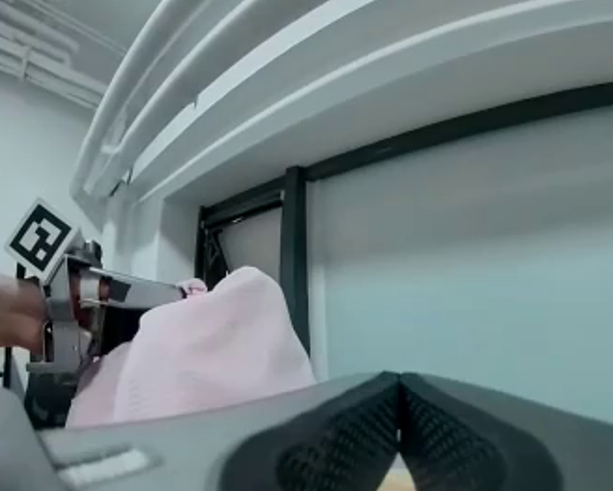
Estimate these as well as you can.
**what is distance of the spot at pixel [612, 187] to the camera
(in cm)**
53.0

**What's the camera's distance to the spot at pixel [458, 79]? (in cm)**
68.1

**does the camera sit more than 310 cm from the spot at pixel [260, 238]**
No.

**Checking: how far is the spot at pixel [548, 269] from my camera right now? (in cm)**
66.7

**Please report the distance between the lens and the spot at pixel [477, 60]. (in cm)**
59.3

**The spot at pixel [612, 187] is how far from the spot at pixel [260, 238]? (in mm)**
1684

